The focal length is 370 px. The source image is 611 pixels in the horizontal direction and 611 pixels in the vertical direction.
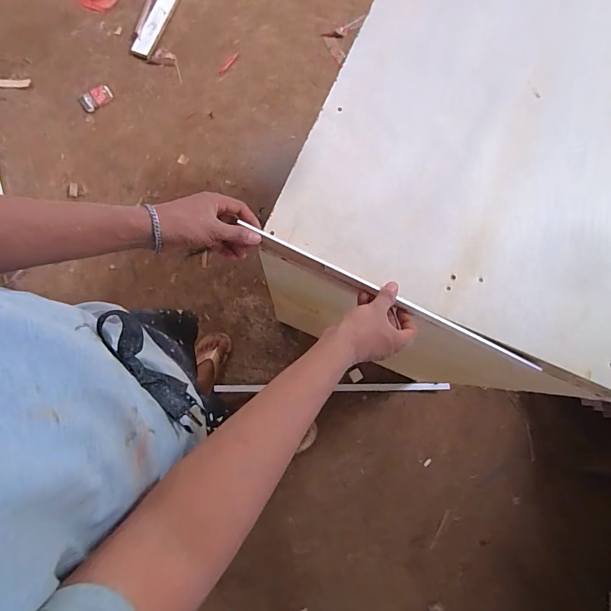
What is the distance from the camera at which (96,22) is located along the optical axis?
5.531ft

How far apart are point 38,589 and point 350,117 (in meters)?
0.601

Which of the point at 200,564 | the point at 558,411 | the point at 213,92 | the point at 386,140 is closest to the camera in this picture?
the point at 200,564

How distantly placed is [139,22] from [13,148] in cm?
81.3

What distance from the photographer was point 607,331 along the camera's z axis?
52.3 centimetres

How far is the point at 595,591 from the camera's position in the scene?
126.6 centimetres

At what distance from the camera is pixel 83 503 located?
0.257 m

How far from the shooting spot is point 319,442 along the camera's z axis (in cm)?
136.3

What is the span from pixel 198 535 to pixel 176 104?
6.120 feet

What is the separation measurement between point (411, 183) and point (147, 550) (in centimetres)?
51.4

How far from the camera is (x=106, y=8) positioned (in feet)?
5.699

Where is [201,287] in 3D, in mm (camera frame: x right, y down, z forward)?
(-426, -75, 1501)

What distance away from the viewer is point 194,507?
0.876ft

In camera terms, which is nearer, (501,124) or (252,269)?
(501,124)

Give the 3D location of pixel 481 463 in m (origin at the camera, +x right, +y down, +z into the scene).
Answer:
(0.664, 0.594, 1.376)

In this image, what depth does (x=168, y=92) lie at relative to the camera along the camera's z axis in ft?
5.524

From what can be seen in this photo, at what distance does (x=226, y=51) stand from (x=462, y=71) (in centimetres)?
152.8

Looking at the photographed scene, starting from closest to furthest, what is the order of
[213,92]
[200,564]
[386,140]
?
1. [200,564]
2. [386,140]
3. [213,92]

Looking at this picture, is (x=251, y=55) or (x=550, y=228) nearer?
(x=550, y=228)

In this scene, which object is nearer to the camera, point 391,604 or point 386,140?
point 386,140

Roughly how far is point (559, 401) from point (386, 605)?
3.345ft

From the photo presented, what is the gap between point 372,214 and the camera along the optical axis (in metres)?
0.523

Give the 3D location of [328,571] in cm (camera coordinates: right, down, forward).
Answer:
(8.0, 94.1, 129.2)
